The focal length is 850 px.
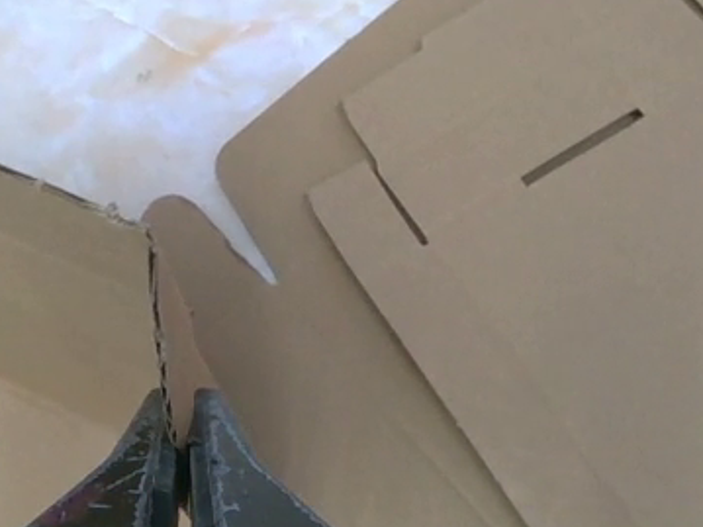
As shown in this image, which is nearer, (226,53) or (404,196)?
(404,196)

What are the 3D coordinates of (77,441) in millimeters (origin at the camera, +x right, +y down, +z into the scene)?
(-94, 61, 278)

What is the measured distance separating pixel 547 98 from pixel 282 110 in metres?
0.10

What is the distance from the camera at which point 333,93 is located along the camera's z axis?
1.117ft

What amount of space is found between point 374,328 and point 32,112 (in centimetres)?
17.8

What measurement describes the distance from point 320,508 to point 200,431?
0.586 ft

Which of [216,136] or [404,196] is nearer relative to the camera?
[404,196]

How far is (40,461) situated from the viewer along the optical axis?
0.28 metres

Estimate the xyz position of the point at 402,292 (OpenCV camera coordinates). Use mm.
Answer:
(16, 11, 304)

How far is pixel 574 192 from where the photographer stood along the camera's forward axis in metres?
0.32

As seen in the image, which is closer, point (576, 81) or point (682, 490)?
point (682, 490)

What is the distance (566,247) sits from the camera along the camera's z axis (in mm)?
310

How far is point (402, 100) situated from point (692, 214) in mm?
108

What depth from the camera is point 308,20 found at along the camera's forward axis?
0.36m

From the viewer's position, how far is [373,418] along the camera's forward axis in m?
0.30

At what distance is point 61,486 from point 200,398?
0.543 ft

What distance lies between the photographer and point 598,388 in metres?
0.29

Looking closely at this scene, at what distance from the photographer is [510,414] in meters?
0.29

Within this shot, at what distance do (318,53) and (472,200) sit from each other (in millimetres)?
95

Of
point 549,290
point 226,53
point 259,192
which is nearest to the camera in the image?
point 549,290

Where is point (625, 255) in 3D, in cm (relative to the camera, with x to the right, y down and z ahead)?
(9.1, -0.2, 30.8)

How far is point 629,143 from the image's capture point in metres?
0.32

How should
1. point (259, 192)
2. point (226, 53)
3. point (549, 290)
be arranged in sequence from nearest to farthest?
point (549, 290), point (259, 192), point (226, 53)
